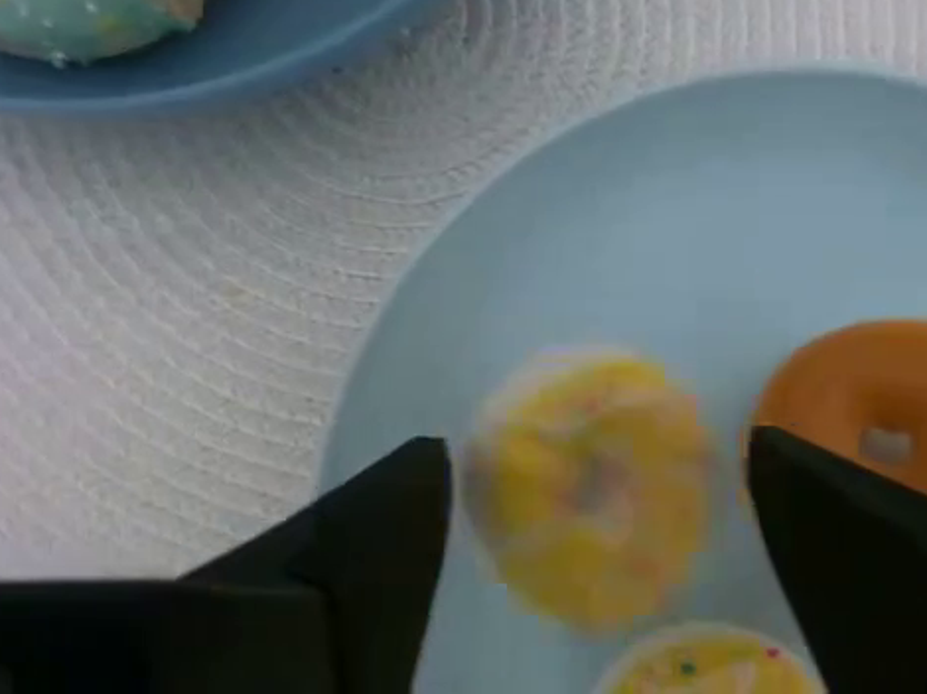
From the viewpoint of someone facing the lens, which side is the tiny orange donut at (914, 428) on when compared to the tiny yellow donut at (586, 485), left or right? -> left
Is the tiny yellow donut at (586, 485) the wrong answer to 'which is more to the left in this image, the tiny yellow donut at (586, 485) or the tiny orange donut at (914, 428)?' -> no
